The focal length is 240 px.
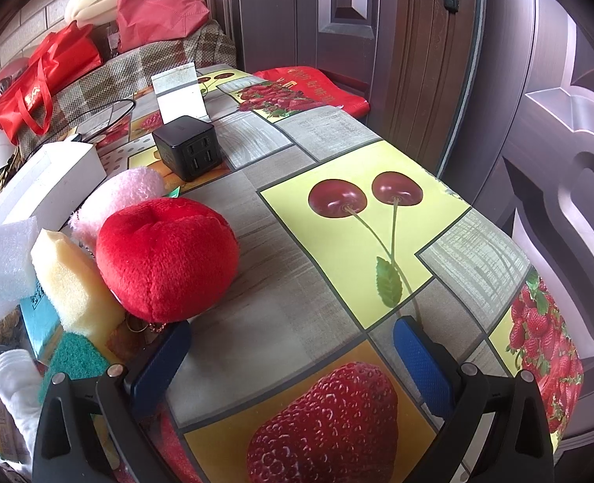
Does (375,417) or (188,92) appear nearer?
(375,417)

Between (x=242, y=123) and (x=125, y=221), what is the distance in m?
0.198

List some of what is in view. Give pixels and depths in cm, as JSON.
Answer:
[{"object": "red plush apple", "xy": [166, 257], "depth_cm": 7.5}, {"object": "small folded card", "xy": [181, 96], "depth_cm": 23.4}]

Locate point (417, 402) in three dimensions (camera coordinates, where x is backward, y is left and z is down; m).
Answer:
(-0.083, -0.056, 0.073)

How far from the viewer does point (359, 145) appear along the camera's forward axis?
0.637 ft

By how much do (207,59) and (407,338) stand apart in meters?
0.732

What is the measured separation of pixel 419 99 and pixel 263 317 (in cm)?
31.5

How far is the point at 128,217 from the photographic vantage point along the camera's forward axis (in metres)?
0.086

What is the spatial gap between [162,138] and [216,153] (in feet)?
0.164

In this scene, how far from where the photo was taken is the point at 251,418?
0.082m

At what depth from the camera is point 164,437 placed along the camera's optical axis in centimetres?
7.1

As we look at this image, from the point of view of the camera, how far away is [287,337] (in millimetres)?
106

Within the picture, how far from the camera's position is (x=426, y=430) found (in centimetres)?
7.3

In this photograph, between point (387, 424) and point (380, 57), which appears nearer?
point (387, 424)

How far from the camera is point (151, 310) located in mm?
73

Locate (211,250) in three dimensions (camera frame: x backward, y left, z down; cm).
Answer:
(-8.6, 3.2, 0.3)

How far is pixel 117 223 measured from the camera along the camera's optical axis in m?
0.082

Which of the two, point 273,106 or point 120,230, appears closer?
point 120,230
